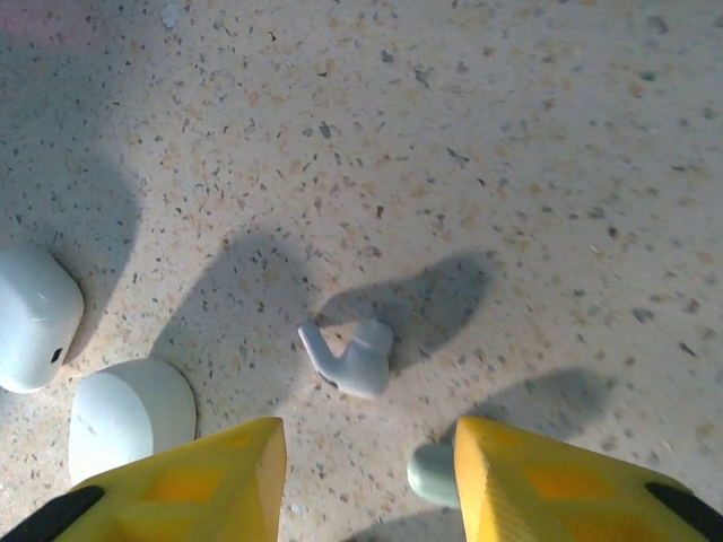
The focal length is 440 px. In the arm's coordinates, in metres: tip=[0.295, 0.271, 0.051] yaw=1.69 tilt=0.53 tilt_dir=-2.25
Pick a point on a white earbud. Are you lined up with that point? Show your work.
White earbud: at (351, 356)
Where the gripper would land: (420, 382)
Offset right in the image: about -0.016 m
Offset up in the image: about 0.009 m
Image right, in the arm's axes = (cos(yaw), sin(yaw)) = (cos(1.69), sin(1.69)) = (-0.119, 0.993)
Image up, in the arm's axes = (-sin(yaw), cos(yaw)) = (-0.993, -0.119)
Move = offset right * image right + offset up * image up = -0.016 * (-0.119, 0.993) + 0.009 * (-0.993, -0.119) = (-0.007, -0.017) m
Goal = tip + move = (0.295, 0.271) + (-0.007, -0.017) = (0.288, 0.254) m
Distance to move = sqrt((-0.007)^2 + (-0.017)^2) = 0.018 m
Lined up (within 0.02 m)? 0.018 < 0.02, so yes
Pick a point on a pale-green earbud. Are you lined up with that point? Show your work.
Pale-green earbud: at (432, 475)
Where the gripper would land: (420, 382)
Offset right in the image: about 0.004 m
Offset up in the image: about -0.028 m
Image right, in the arm's axes = (cos(yaw), sin(yaw)) = (cos(1.69), sin(1.69)) = (-0.119, 0.993)
Image up, in the arm's axes = (-sin(yaw), cos(yaw)) = (-0.993, -0.119)
Move = offset right * image right + offset up * image up = 0.004 * (-0.119, 0.993) + (-0.028) * (-0.993, -0.119) = (0.027, 0.007) m
Goal = tip + move = (0.295, 0.271) + (0.027, 0.007) = (0.322, 0.278) m
Distance to move = sqrt(0.027^2 + 0.007^2) = 0.028 m
Lined up (within 0.02 m)? 0.028 >= 0.02, so no
